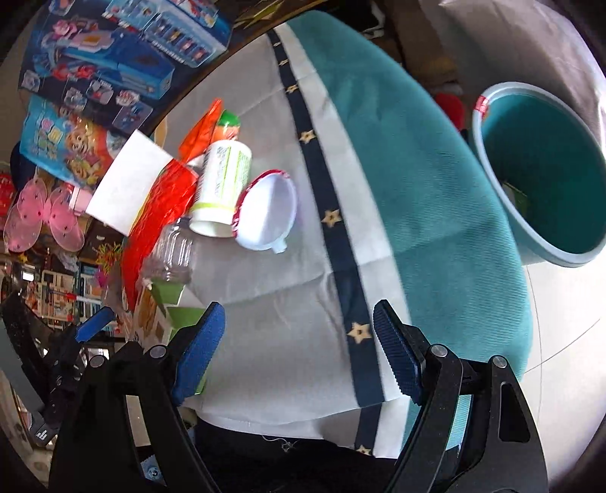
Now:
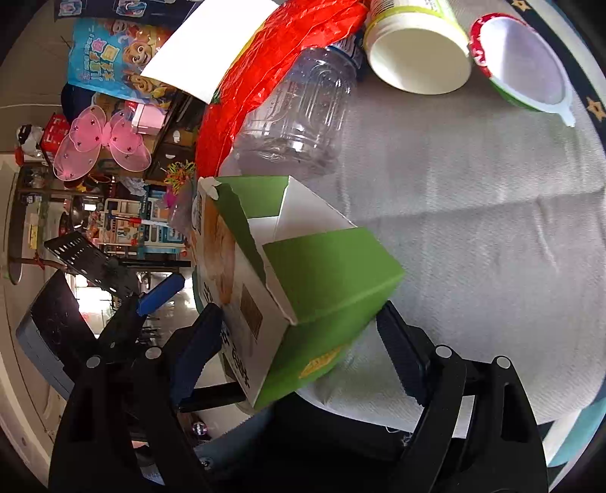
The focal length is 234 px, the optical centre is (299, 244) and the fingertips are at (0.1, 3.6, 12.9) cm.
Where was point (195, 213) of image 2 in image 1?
[125, 299]
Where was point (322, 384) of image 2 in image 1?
[200, 396]
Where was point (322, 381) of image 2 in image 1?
[199, 395]
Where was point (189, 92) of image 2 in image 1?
[113, 227]
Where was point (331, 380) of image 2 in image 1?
[202, 394]
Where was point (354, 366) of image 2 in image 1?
[211, 383]
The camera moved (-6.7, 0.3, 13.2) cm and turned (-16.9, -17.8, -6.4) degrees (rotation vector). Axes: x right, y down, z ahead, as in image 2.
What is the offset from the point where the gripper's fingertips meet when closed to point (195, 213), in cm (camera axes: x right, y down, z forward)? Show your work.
Same point in image 1: (125, 299)
Lens distortion: too large to triangulate
Estimated depth ≈ 12.0 cm
Right of the camera ≈ -5.8 cm
Down from the camera ≈ -1.7 cm
From the fingertips = (right, down, depth) - fingertips = (-5.8, -1.7, 12.0) - (0.1, 3.6, 12.9) = (-5.9, -5.3, -0.9) cm
Would the fingertips close on that exact spot? no
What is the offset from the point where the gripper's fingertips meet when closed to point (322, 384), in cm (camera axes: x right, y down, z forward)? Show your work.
Same point in image 1: (200, 396)
Lens distortion: too large to triangulate
Estimated depth ≈ 13.3 cm
Right of the camera ≈ 1.5 cm
Down from the camera ≈ 9.2 cm
From the fingertips = (right, down, depth) - fingertips = (1.5, 9.2, 13.3) - (0.1, 3.6, 12.9) = (1.4, 5.6, 0.4) cm
Would the fingertips close on that exact spot? no
